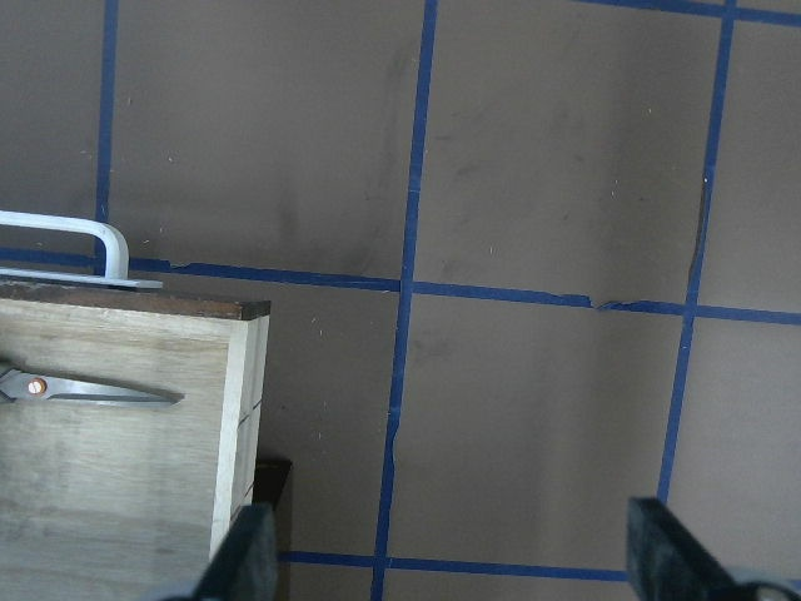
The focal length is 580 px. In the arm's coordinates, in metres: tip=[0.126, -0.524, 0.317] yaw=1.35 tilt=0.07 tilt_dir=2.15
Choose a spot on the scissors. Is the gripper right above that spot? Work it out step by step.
Scissors: pixel (20, 385)
Spot straight below the gripper: (403, 352)
Error right in the image ≈ -0.233 m
Error up in the image ≈ 0.005 m (measured parallel to the ground, though from here the point appears below the landing spot)
Image right, in the arm's axes = (cos(yaw), sin(yaw)) = (cos(1.35), sin(1.35)) = (0.219, 0.976)
Image up, in the arm's axes = (-sin(yaw), cos(yaw)) = (-0.976, 0.219)
Move = error right × image right + error up × image up = -0.233 × (0.219, 0.976) + 0.005 × (-0.976, 0.219) = (-0.056, -0.226) m
New position = tip + move = (0.126, -0.524) + (-0.056, -0.226) = (0.070, -0.750) m
Length of the move = √((-0.056)² + (-0.226)²) = 0.233 m
Lined up (within 0.02 m)? 0.233 ≥ 0.02, so no
